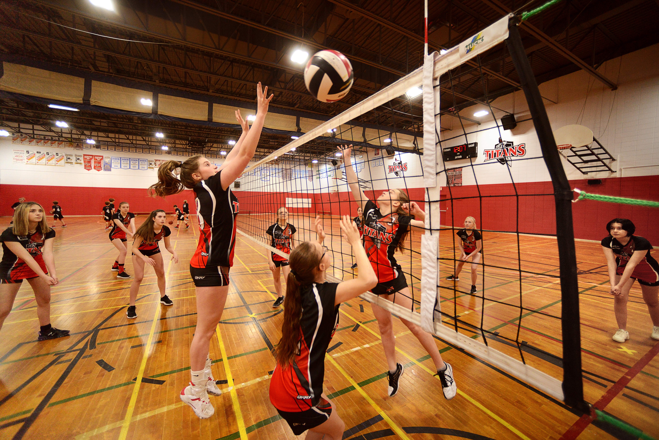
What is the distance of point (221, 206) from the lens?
7.06 ft

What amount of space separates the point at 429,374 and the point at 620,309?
2.98 metres

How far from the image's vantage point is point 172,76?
38.2ft

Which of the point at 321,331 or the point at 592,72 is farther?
the point at 592,72

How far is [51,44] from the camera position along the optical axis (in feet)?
29.6

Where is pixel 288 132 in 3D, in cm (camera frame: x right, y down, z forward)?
(-196, -414, 1173)

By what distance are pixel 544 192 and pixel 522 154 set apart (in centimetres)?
201

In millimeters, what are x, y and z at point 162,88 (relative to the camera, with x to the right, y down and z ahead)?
(-6410, -5058, 9469)

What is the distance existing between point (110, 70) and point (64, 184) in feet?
49.2

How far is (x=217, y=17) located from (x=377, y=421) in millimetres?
10873

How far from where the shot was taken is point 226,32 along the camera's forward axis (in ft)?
27.3

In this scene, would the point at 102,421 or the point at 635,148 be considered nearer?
the point at 102,421

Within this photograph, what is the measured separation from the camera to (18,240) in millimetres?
3084

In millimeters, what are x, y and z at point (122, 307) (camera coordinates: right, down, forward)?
(-3856, 1633, 4598)

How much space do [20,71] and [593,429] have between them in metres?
14.4

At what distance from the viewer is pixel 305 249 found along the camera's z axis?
5.28 feet

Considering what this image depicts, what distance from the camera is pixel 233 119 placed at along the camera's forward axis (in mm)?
10789

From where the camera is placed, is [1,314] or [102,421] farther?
[1,314]

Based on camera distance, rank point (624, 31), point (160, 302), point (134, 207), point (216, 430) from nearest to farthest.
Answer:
point (216, 430)
point (160, 302)
point (624, 31)
point (134, 207)

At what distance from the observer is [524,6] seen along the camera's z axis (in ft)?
3.66

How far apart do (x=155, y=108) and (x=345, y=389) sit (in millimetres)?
11384

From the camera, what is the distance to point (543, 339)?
3.48 meters

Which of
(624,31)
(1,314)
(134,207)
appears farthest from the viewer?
(134,207)
